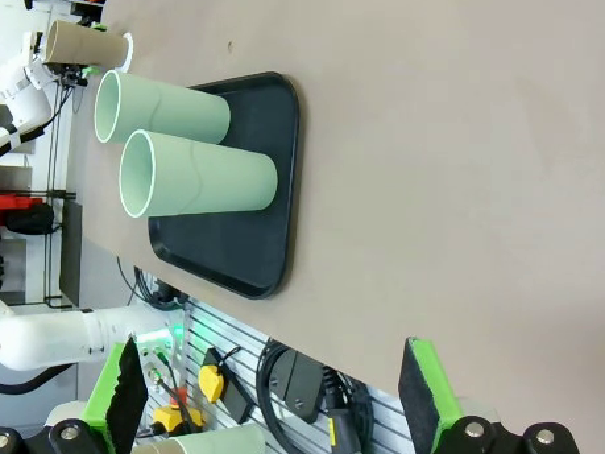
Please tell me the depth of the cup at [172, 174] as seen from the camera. 17.4 inches
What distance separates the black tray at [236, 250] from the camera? 23.6 inches
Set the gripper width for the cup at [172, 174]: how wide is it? 2.9 inches
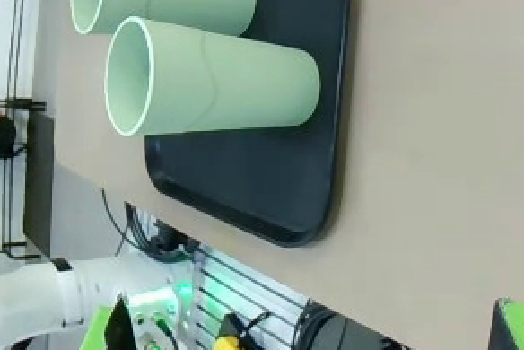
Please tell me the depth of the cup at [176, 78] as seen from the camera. 17.4 inches
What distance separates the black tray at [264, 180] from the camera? 23.6 inches
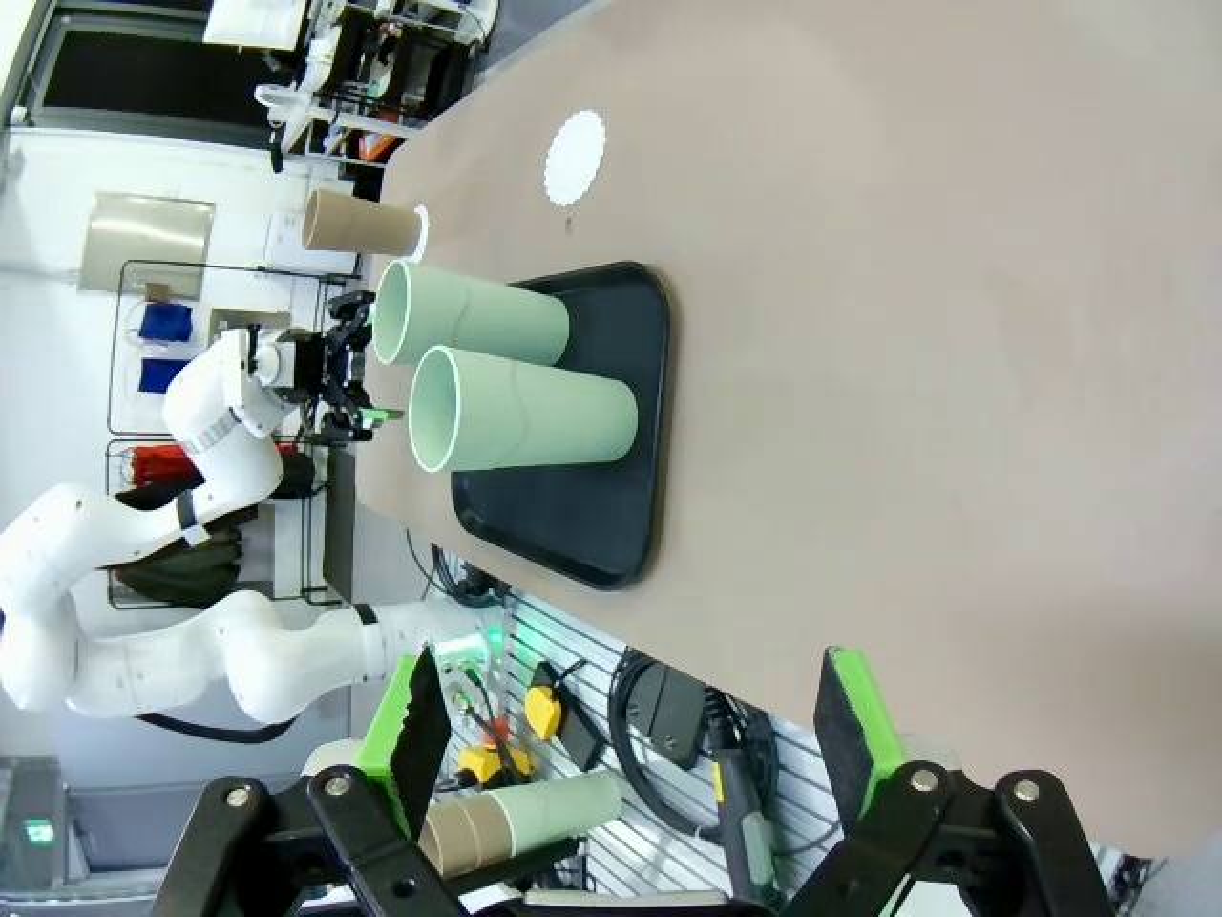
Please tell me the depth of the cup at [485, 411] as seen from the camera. 17.4 inches
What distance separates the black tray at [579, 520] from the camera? 23.5 inches
